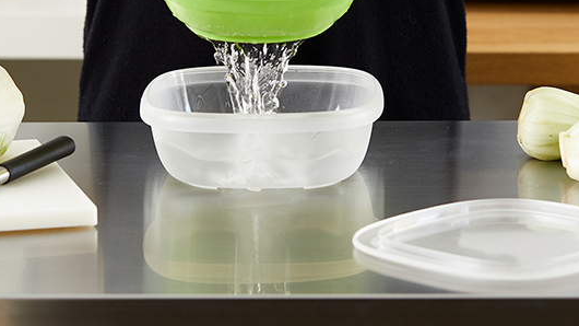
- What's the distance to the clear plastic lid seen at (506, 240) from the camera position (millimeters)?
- roughly 1284 mm
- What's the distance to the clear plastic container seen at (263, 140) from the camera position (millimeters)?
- roughly 1364 mm
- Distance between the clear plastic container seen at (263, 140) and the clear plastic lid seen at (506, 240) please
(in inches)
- roughly 8.5 in
